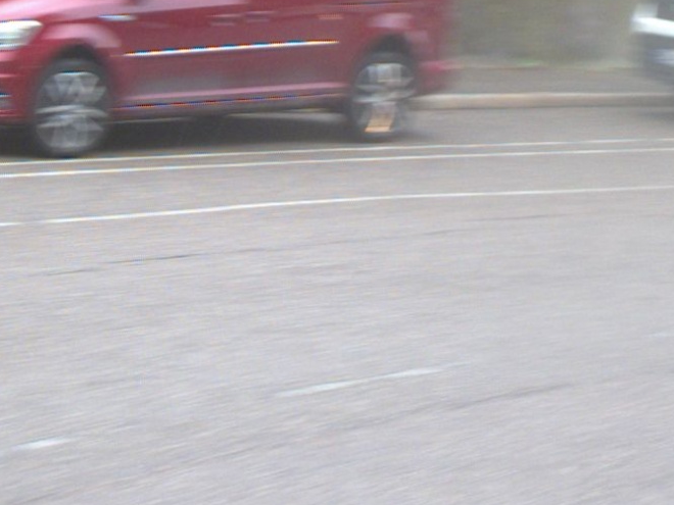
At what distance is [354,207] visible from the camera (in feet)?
65.5

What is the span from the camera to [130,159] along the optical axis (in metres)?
21.8

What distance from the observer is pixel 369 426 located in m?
12.3

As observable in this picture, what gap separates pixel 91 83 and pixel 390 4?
2.80m

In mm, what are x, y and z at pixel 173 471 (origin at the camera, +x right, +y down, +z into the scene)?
(-513, 682, 10967)

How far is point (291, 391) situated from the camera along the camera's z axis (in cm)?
1302

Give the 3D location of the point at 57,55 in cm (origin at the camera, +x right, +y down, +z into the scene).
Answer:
(-172, -120, 2146)

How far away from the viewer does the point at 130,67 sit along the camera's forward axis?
21938 mm

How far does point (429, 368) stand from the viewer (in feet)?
45.5

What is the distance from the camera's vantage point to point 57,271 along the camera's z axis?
16.3m

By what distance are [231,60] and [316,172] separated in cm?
114

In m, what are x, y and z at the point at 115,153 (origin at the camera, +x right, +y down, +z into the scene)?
(-1.39, -0.62, 22.10)

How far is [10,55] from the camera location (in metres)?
21.4

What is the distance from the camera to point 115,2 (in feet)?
71.5
